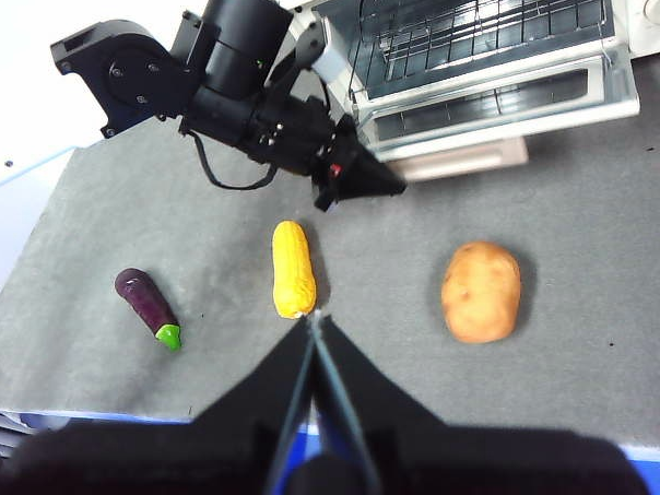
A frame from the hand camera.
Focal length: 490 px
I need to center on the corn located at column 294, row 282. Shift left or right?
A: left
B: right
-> A: left
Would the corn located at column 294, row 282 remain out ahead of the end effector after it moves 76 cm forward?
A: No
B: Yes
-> A: No
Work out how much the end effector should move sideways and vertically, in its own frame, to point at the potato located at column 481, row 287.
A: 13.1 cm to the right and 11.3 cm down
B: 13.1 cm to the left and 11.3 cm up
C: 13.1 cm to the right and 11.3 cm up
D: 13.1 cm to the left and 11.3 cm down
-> A: 13.1 cm to the right and 11.3 cm down
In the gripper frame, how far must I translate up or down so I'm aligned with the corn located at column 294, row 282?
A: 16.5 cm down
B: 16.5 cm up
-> A: 16.5 cm down
